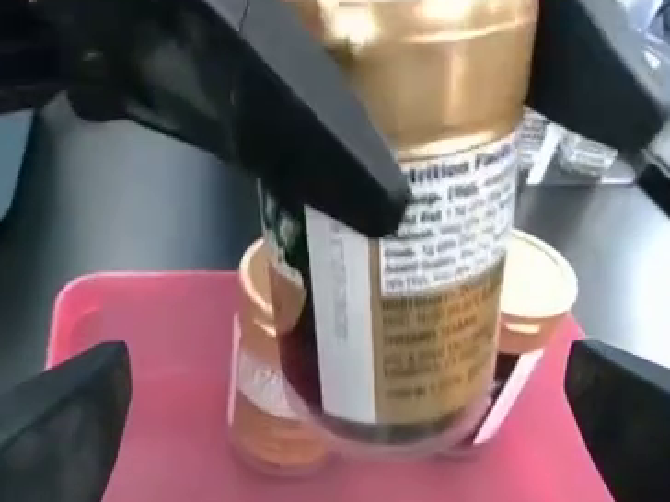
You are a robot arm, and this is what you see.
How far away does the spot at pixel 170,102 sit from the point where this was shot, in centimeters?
10.6 centimeters
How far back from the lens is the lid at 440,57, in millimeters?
92 millimeters
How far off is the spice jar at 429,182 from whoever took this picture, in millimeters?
101 millimeters
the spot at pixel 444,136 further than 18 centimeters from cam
no
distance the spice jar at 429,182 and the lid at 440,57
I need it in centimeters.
2.0 centimeters
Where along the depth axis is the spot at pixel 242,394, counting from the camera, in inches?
9.5 inches
